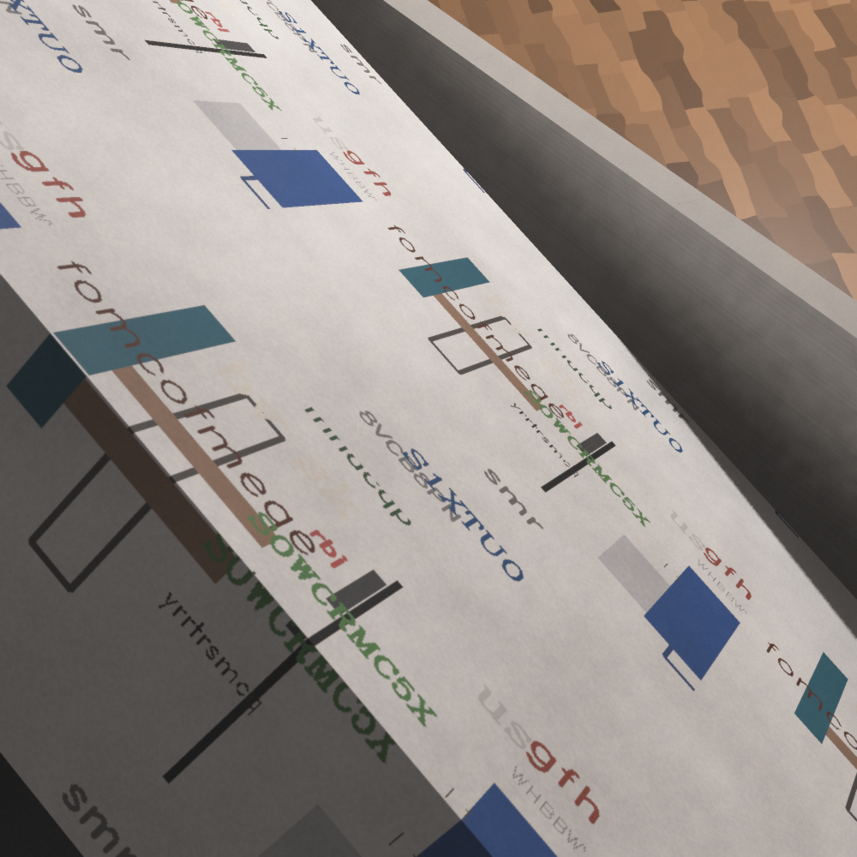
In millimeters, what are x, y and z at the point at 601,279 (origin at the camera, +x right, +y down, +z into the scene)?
(49, -42, 431)

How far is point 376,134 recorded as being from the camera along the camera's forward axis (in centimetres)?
36.8

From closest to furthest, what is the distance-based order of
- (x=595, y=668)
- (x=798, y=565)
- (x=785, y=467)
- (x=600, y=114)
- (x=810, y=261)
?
1. (x=595, y=668)
2. (x=798, y=565)
3. (x=785, y=467)
4. (x=810, y=261)
5. (x=600, y=114)

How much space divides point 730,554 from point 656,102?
0.290 metres

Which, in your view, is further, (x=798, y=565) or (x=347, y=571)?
(x=798, y=565)

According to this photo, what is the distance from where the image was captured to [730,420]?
0.423 metres

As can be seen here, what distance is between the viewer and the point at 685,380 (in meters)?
0.429

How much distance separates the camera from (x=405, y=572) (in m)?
0.230

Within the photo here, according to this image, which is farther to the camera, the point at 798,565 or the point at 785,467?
the point at 785,467

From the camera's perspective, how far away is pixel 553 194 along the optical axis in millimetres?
425

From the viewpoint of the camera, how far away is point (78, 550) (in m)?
0.211

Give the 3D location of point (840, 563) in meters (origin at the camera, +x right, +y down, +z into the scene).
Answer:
(0.113, 0.037, 0.423)

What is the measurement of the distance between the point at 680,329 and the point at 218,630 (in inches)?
9.38

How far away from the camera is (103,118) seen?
0.266m

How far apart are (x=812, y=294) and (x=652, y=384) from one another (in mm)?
45

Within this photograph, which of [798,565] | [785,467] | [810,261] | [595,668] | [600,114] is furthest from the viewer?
[600,114]

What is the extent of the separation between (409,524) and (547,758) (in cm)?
4.3

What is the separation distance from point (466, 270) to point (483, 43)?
0.105 m

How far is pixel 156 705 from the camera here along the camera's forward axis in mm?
211

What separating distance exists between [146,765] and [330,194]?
0.469 feet

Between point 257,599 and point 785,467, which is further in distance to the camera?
point 785,467

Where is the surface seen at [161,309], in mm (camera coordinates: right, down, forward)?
(-41, -18, 233)

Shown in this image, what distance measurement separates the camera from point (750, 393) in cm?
40.9
